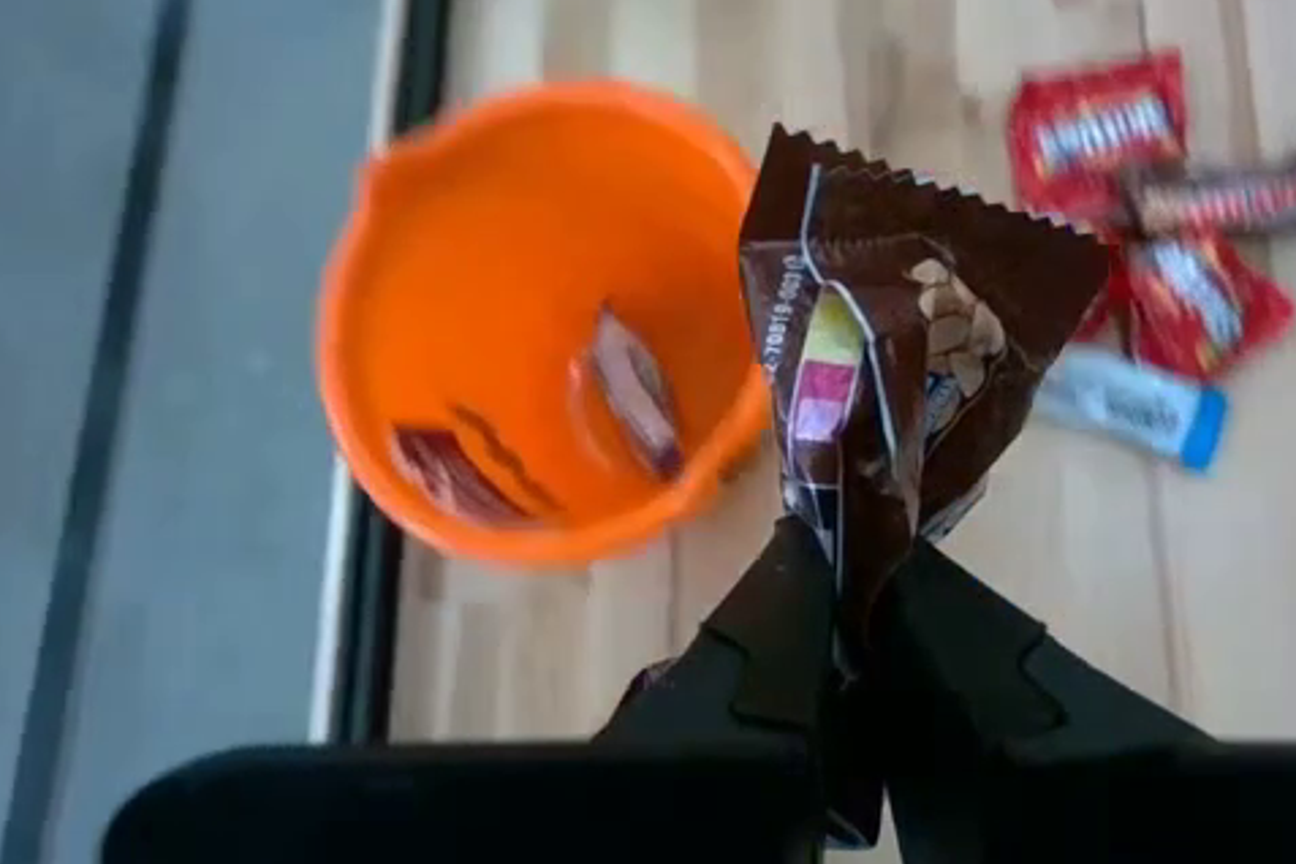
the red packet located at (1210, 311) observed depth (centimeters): 36.5
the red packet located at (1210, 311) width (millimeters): 63
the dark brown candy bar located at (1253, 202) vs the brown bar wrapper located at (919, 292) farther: dark brown candy bar
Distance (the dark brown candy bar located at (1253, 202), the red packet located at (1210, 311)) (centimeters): 5.2
